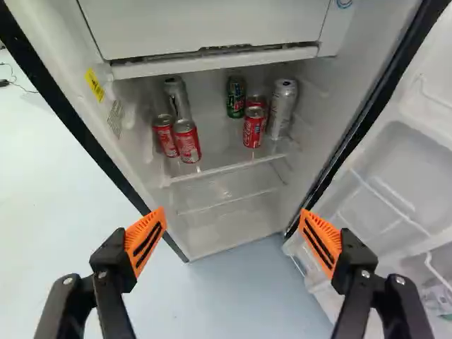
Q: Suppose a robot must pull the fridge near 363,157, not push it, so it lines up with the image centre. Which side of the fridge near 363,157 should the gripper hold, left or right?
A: left
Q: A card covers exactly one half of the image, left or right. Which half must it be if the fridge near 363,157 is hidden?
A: right
